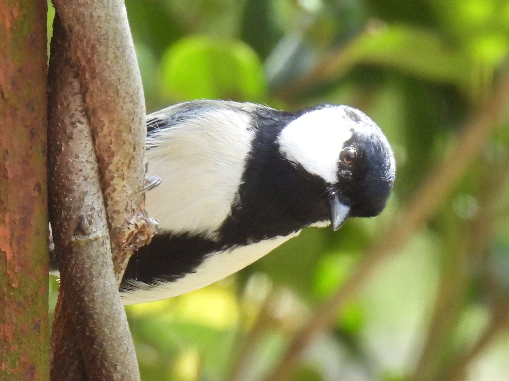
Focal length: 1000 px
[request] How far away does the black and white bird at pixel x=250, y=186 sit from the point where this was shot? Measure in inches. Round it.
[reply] 11 inches.
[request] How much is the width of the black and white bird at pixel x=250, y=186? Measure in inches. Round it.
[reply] 2 inches.
